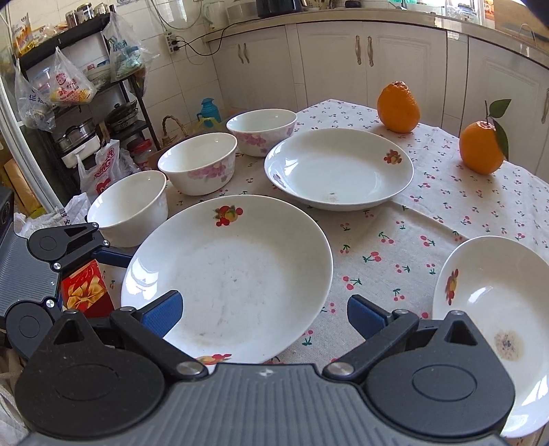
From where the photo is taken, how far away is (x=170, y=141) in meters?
1.259

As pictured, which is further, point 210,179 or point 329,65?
point 329,65

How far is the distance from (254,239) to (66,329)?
0.202 metres

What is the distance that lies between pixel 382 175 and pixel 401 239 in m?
0.111

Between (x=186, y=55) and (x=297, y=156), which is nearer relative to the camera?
(x=297, y=156)

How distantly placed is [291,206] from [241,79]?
1.690 m

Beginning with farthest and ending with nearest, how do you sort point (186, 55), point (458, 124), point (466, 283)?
1. point (186, 55)
2. point (458, 124)
3. point (466, 283)

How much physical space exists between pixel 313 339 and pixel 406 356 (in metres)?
0.132

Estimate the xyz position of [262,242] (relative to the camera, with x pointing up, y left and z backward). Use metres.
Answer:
(-0.007, 0.003, -0.251)

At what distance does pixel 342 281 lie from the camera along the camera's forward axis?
0.211m

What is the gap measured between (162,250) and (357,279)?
19.0cm

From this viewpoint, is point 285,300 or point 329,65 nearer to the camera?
point 285,300

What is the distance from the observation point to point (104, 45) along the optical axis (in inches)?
40.24

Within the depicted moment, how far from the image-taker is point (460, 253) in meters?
0.171

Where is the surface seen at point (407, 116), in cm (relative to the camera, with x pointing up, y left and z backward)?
(20.5, -24.4, -35.7)

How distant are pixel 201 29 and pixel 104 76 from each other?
0.872 meters

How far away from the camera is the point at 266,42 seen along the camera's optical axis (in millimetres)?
1167

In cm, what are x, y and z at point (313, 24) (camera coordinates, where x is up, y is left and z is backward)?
(101.5, -23.0, -90.1)

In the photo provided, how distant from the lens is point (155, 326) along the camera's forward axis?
0.101 m

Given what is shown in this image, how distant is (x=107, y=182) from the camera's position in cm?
107.9

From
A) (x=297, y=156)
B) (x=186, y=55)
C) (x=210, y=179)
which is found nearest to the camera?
(x=210, y=179)

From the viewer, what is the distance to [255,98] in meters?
1.580

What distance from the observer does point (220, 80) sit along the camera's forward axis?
1.690m
